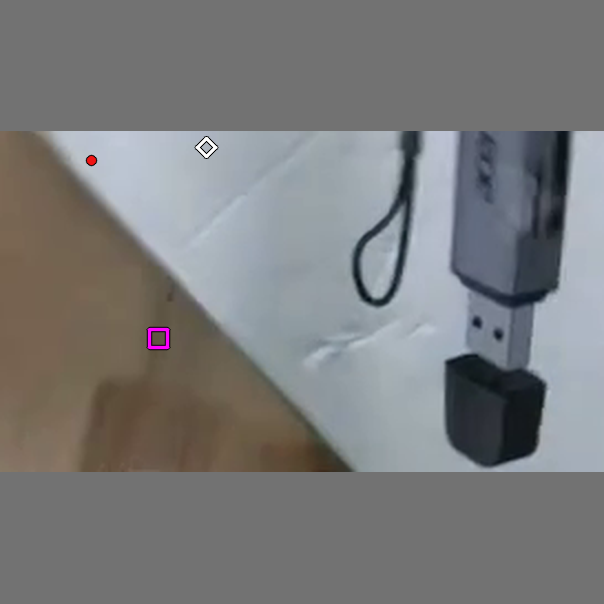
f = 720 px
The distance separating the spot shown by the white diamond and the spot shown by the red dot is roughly 0.7 inches.
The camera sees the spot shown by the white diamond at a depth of 4.1 inches.
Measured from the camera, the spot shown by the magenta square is 4.6 inches away.
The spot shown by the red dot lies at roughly 4.1 inches from the camera.
